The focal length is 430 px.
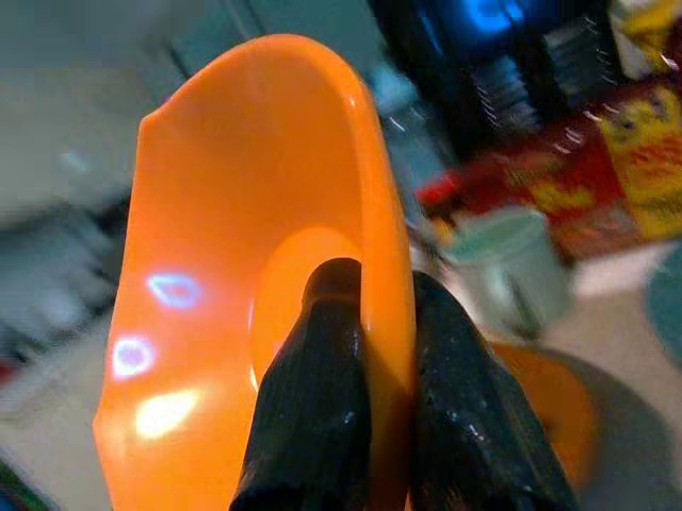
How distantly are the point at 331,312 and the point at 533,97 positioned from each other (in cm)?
56.0

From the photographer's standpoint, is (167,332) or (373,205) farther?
(167,332)

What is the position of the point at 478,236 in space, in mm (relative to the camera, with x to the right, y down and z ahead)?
(121, -12, 380)

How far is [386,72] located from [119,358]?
1.500 feet

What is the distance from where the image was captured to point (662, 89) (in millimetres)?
321

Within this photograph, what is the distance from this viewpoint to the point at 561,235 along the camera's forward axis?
0.39 metres

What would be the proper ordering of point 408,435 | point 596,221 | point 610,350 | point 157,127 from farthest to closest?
1. point 596,221
2. point 610,350
3. point 157,127
4. point 408,435

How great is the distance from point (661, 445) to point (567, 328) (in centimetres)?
11.5

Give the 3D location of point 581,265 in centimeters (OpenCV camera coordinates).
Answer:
(21.4, 1.3, 38.3)

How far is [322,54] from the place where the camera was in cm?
9.4

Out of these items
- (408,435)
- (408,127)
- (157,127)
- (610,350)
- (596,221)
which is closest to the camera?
(408,435)

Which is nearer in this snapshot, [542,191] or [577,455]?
[577,455]

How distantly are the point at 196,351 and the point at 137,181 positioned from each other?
0.08 meters

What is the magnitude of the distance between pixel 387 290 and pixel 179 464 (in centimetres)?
17.1

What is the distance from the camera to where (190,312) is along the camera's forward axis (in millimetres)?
212

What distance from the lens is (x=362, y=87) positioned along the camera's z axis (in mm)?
85

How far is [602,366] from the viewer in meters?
0.27

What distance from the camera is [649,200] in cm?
34.6

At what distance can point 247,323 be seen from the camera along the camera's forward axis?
0.21 metres

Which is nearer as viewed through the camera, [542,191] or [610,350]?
[610,350]

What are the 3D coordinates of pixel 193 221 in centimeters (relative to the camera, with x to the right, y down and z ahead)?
(-6.9, -1.3, 20.1)

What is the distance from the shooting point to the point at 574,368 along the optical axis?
0.28m
